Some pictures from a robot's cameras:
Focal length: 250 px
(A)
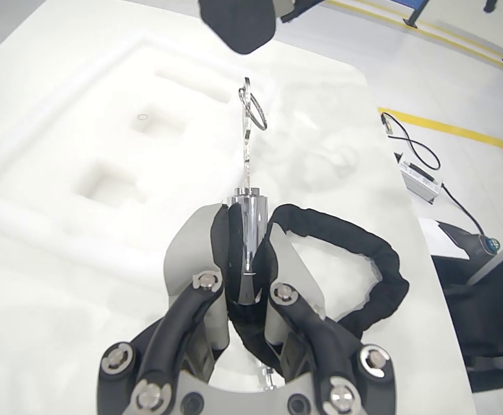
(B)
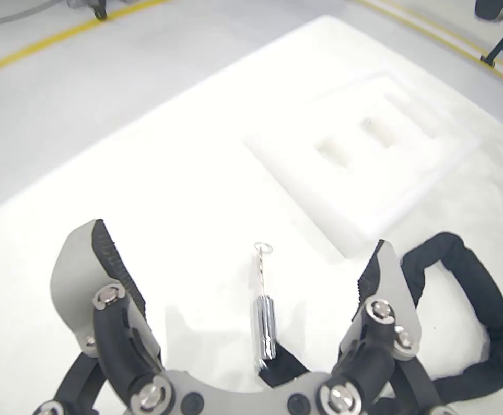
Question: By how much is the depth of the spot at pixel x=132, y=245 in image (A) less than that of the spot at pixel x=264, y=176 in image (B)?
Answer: 12.1 cm

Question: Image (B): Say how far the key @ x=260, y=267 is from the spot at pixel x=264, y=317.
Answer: 4.9 cm

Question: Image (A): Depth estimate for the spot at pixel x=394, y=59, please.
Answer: 216.1 cm

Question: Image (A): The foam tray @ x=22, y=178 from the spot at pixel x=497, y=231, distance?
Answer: 191.6 cm

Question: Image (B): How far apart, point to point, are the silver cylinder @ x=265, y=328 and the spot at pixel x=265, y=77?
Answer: 37.5 cm

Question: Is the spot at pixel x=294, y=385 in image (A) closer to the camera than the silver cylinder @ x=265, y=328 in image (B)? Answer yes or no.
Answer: yes

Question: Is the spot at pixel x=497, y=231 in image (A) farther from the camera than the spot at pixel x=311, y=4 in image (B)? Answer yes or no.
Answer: no

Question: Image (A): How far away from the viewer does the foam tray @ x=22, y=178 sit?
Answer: 19.3 cm

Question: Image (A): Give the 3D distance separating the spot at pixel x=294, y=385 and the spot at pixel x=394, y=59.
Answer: 274.3 cm

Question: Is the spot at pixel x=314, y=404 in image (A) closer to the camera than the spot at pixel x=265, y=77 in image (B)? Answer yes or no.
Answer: yes

